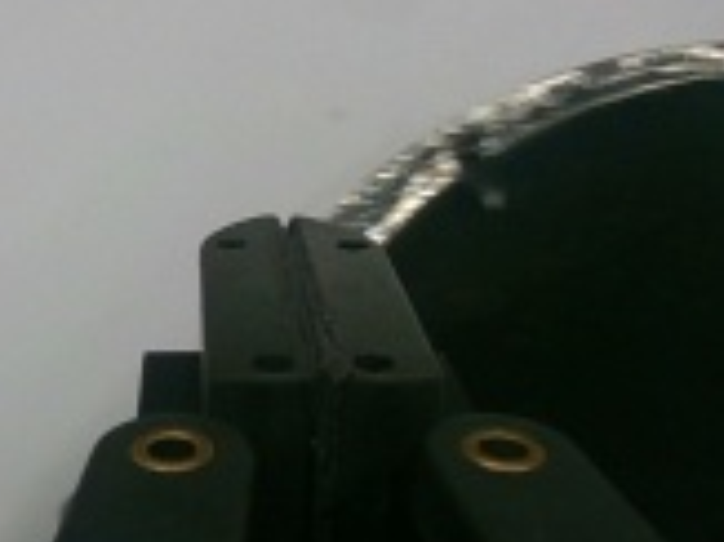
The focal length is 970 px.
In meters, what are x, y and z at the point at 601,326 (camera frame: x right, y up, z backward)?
(0.039, -0.010, -0.168)

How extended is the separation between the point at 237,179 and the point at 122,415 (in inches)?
2.19

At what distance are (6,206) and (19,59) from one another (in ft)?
0.135

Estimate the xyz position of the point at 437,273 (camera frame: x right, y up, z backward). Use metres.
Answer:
(0.012, -0.001, -0.172)

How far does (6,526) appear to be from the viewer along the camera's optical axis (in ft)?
0.505

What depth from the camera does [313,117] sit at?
0.206 meters

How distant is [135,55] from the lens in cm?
21.4

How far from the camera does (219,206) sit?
7.57 inches

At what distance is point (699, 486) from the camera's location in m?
0.147

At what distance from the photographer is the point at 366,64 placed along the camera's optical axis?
0.704 ft

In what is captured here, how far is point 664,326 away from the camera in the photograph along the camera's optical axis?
16.8cm

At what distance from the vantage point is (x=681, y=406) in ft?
0.516

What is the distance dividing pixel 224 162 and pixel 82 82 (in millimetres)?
40

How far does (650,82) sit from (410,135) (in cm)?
4.6

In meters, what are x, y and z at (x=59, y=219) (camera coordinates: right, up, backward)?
(-0.061, 0.010, -0.189)

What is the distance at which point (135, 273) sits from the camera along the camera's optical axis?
0.183 m
